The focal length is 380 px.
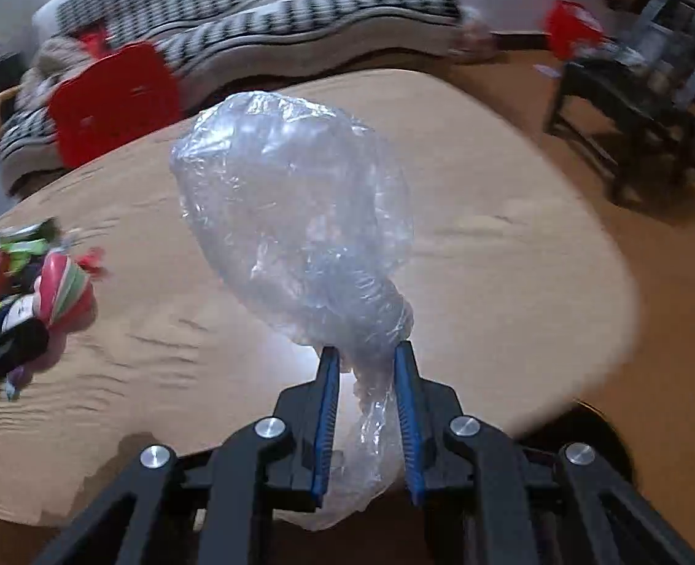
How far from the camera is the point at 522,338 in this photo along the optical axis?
209mm

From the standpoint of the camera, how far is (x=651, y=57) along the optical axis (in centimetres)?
79.9

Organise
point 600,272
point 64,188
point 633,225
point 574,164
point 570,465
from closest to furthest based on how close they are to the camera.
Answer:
point 570,465
point 600,272
point 64,188
point 633,225
point 574,164

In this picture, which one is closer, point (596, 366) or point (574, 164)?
point (596, 366)

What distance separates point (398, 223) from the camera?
0.119m

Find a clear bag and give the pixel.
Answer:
(298, 225)

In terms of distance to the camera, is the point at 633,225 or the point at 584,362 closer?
the point at 584,362

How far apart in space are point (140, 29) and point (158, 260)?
143.0 centimetres

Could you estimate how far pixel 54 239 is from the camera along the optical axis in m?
0.340

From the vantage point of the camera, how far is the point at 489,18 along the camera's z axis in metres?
1.539

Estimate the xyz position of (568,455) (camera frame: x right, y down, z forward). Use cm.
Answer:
(4.7, 3.8, 6.5)

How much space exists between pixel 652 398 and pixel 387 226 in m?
0.736

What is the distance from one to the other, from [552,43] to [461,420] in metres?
2.316

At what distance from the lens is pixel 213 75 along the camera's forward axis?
892 millimetres

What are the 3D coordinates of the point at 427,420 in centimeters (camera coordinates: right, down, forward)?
(1.8, 3.3, 8.3)

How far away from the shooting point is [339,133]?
108 mm

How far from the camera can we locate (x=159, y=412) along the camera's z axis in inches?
8.48

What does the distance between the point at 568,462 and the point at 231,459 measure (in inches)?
2.77
